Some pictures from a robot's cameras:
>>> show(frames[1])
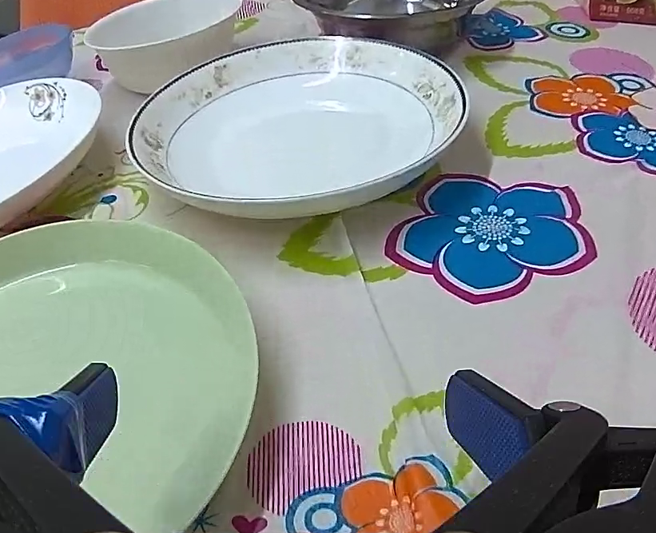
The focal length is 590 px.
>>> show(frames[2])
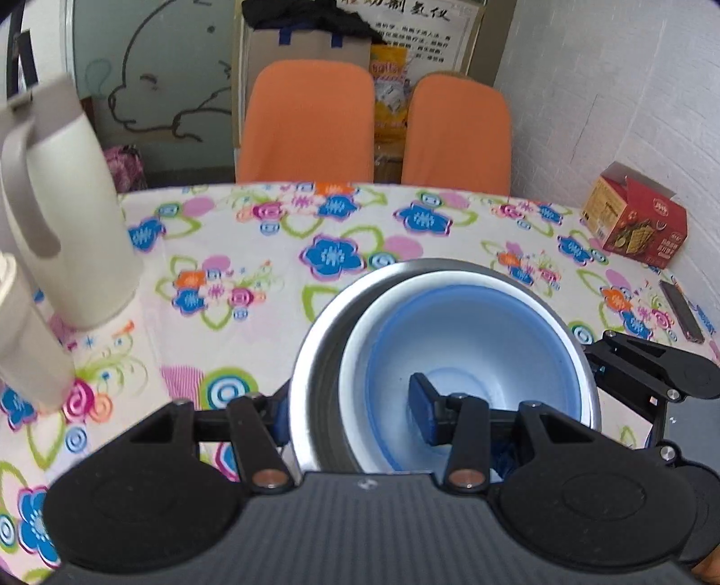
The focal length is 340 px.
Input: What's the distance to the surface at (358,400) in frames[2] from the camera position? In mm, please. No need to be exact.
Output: The surface at (358,400) in frames[2] is at a depth of 109 mm.
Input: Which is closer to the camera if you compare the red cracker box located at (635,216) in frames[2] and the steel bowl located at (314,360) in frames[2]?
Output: Between the steel bowl located at (314,360) in frames[2] and the red cracker box located at (635,216) in frames[2], the nearer to the camera turns out to be the steel bowl.
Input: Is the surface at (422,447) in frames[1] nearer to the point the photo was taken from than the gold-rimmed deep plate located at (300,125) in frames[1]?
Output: yes
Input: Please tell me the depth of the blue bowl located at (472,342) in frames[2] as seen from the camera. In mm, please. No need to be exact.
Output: Seen from the camera, the blue bowl located at (472,342) in frames[2] lies at a depth of 161 mm.
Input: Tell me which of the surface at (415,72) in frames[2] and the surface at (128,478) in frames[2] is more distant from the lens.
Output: Comparing the surface at (128,478) in frames[2] and the surface at (415,72) in frames[2], the more distant object is the surface at (415,72) in frames[2].
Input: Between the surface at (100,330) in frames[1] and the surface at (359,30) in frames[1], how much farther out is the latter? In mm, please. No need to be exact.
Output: How much farther the surface at (359,30) in frames[1] is than the surface at (100,330) in frames[1] from the camera: 131 mm.
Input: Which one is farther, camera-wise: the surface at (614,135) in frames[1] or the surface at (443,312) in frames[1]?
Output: Ranking the surface at (614,135) in frames[1] and the surface at (443,312) in frames[1] by depth, the farther comes out as the surface at (614,135) in frames[1].
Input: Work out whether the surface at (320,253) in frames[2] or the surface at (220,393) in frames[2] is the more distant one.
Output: Measured from the camera, the farther of the surface at (320,253) in frames[2] and the surface at (220,393) in frames[2] is the surface at (320,253) in frames[2].
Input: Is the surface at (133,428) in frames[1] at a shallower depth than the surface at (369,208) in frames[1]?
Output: yes
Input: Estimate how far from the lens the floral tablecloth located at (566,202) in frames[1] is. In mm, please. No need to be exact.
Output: The floral tablecloth located at (566,202) in frames[1] sits 256 mm from the camera.
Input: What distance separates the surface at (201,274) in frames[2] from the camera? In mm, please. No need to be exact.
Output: The range from the camera to the surface at (201,274) in frames[2] is 338 mm.
